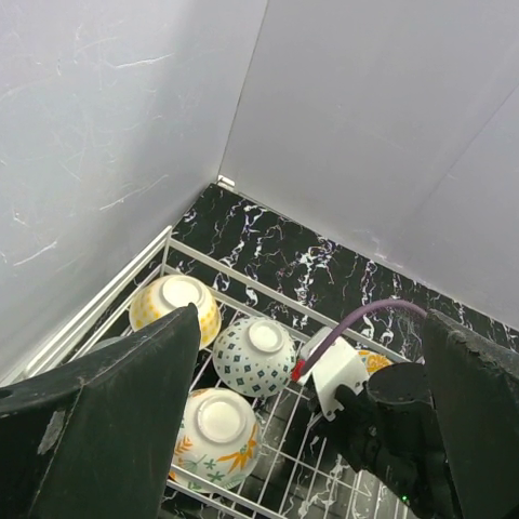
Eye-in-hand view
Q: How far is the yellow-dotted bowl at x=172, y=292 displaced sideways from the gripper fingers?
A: left 18.2 centimeters
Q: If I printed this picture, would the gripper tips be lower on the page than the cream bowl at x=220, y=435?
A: no
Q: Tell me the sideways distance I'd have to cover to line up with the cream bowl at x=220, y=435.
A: left 9.8 centimeters
